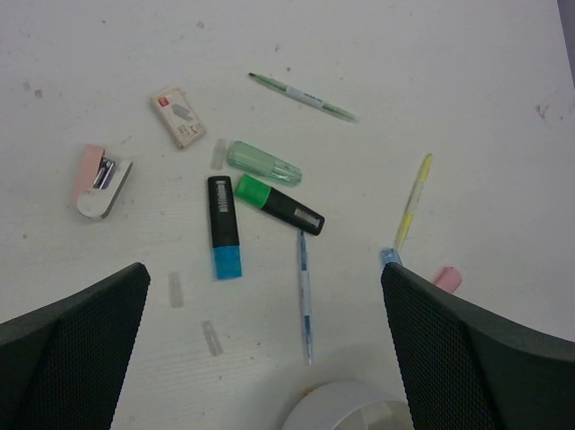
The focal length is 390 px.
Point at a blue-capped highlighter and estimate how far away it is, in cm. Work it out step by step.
Position in the image: (225, 239)
Opposite edges: (219, 176), (228, 278)
Apparent size = sqrt((228 - 219)^2 + (278 - 176)^2) = 102 px
Physical size: about 10.5 cm
Distance from the camera = focal length * physical size / apparent size = 390 * 10.5 / 102 = 40.1 cm
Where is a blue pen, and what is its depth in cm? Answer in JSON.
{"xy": [306, 287], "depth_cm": 42.9}
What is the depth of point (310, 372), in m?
0.425
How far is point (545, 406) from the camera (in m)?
0.065
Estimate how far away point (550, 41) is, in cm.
64.9
